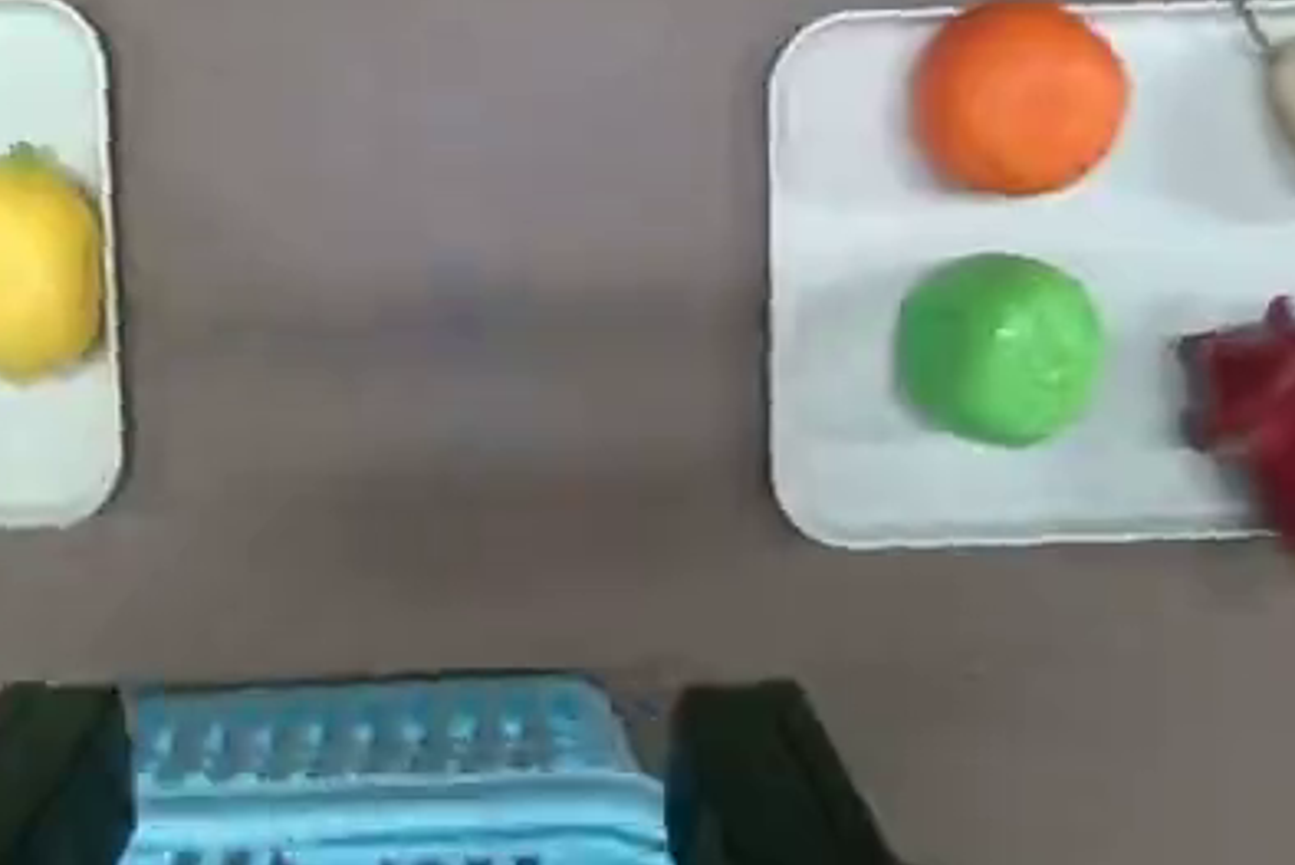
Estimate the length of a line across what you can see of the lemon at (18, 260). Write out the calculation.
Actual size ~ 8.9 cm
Edges: (18, 149), (18, 379)
Size in pixels = 379 - 149 = 230 px
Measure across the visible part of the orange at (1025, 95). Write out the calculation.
Actual size ~ 7.3 cm
Edges: (912, 95), (1125, 95)
Size in pixels = 1125 - 912 = 213 px
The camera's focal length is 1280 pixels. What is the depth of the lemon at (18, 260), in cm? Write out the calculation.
Distance from the camera = focal length * actual size / size in pixels = 1280 * 8.9 / 230 = 49.5 cm
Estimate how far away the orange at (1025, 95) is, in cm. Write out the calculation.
Distance from the camera = focal length * actual size / size in pixels = 1280 * 7.3 / 213 = 43.9 cm
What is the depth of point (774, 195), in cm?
52.1
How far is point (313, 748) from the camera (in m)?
0.445
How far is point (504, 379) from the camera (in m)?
0.532
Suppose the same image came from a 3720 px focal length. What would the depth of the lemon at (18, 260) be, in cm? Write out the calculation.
Distance from the camera = focal length * actual size / size in pixels = 3720 * 8.9 / 230 = 143.9 cm
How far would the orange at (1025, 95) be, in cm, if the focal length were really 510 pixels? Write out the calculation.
Distance from the camera = focal length * actual size / size in pixels = 510 * 7.3 / 213 = 17.5 cm
